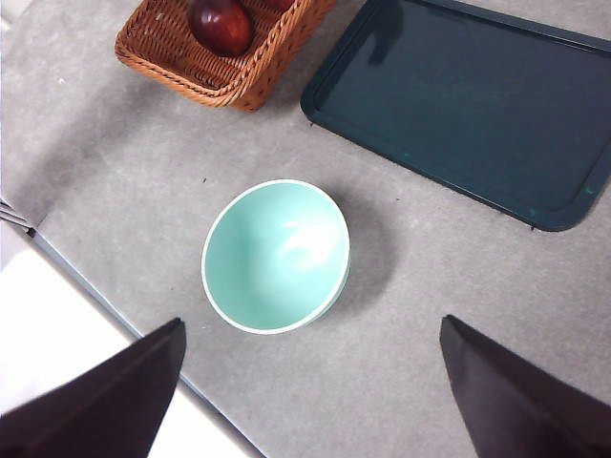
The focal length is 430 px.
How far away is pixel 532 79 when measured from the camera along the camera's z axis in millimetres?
356

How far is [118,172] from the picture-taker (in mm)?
481

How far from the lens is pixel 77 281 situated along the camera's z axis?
45.4 cm

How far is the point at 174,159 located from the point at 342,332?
26.1cm

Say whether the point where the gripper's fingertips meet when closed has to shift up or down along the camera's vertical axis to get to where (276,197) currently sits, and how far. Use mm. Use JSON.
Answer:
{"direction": "up", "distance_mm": 54}

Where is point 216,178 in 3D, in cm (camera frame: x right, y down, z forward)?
(-9.8, -4.9, 43.4)

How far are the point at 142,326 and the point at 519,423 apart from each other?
0.381 m

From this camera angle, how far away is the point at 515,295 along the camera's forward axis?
31.0 centimetres

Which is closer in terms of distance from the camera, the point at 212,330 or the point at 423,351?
the point at 423,351

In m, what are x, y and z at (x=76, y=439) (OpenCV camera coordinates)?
(-0.041, 0.037, 0.076)

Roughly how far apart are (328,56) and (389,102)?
8.8 centimetres

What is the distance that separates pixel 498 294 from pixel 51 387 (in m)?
0.414

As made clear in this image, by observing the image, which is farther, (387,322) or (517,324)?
(387,322)

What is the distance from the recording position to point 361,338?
336 millimetres

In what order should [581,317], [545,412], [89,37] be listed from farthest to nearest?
1. [89,37]
2. [581,317]
3. [545,412]

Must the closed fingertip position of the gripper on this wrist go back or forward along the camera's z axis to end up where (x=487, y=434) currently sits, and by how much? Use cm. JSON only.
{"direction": "back", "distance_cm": 2.6}

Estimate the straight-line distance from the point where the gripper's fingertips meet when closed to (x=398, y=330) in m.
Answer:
0.220

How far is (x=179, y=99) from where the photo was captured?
48.8 centimetres

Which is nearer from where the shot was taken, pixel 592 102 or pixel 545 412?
pixel 545 412

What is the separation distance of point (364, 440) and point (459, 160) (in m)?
0.228

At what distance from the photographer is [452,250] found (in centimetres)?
33.5

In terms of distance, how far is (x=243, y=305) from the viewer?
34.9cm

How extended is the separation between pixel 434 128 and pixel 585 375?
215mm

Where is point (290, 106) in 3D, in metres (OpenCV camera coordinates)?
(-0.023, -0.123, 0.434)

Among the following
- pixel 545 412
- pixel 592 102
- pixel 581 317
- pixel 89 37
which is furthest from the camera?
pixel 89 37

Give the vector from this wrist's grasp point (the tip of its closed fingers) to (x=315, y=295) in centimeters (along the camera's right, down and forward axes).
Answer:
(0.1, 2.5, 22.6)

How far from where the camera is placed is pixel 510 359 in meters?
0.094
